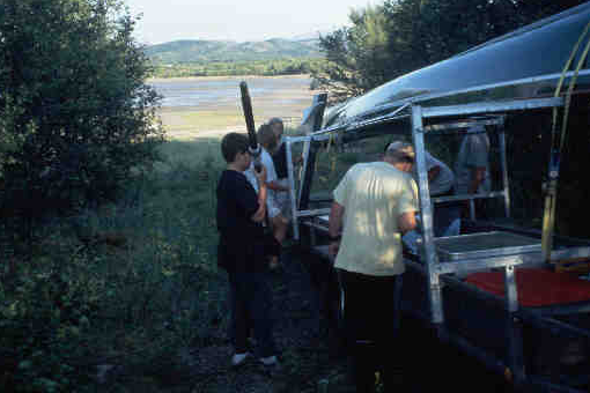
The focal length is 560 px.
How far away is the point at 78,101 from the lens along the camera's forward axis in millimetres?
9333

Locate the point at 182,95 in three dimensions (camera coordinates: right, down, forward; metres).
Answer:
(-11.54, -10.35, 57.49)

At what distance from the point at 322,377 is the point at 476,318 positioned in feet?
4.56

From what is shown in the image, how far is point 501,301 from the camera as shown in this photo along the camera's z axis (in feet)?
11.2

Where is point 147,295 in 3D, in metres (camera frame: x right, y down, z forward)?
(-1.71, 1.15, 6.46)

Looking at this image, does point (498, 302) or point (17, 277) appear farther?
point (17, 277)

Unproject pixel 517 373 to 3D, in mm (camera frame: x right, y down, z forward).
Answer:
(1291, 1031, 3289)

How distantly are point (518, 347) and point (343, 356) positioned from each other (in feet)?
6.23

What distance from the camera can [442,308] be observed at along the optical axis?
4.10 meters

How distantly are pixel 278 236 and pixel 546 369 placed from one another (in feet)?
15.4

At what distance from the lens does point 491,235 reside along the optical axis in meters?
5.45

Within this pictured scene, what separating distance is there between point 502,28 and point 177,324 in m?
15.5

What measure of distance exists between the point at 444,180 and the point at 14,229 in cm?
582

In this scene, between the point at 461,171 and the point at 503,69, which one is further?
the point at 461,171

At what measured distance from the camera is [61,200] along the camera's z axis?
30.7 ft

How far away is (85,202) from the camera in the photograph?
10121 mm

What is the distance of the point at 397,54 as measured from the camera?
79.9 feet

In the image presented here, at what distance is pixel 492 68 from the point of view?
5093mm

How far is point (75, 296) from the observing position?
6322mm

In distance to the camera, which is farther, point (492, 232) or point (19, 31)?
point (19, 31)

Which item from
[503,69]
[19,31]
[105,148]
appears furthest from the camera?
[105,148]

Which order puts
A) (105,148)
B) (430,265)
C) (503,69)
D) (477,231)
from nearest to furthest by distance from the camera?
(430,265)
(503,69)
(477,231)
(105,148)

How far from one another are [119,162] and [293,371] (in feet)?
26.4
